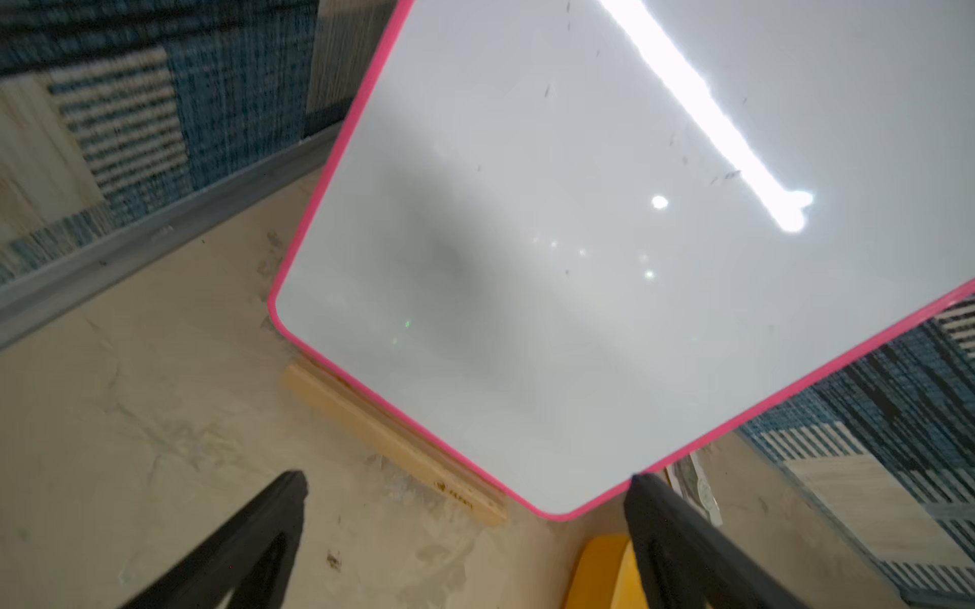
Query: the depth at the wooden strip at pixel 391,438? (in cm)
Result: 24.0 cm from the camera.
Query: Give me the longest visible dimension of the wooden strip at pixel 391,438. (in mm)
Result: I'd say 187 mm.
